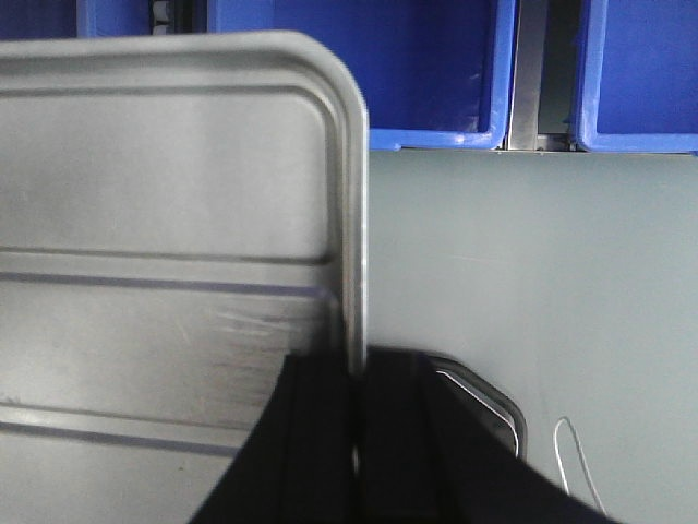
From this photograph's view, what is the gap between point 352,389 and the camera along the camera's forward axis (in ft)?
0.345

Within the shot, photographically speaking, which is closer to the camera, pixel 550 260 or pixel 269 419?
pixel 269 419

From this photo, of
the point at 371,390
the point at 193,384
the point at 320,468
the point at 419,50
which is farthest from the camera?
the point at 419,50

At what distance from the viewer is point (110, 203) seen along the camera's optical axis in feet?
0.417

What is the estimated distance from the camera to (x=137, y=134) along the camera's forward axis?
0.402 feet

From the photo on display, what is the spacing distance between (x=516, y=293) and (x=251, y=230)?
33.50 inches

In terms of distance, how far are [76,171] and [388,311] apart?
3.034ft

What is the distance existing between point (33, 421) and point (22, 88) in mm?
85

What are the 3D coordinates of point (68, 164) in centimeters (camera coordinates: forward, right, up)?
(12.6, -6.5, 1.9)

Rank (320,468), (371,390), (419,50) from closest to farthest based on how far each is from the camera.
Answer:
(320,468) < (371,390) < (419,50)

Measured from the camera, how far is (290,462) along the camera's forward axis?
3.16 inches

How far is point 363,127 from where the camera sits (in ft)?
0.396

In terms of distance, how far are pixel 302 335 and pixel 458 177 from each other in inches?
33.45

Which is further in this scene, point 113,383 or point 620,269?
point 620,269

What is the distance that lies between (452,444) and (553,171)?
905 mm

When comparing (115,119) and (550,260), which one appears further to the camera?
(550,260)

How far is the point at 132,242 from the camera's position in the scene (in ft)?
0.421

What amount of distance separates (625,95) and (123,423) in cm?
85.5

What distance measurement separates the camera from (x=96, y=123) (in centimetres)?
12.3

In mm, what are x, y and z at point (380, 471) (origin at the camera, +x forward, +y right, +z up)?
(82, 5, -34)

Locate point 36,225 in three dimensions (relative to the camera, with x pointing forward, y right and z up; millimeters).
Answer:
(131, -75, 4)

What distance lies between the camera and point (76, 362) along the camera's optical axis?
0.451 feet

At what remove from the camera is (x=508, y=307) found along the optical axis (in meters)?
0.918
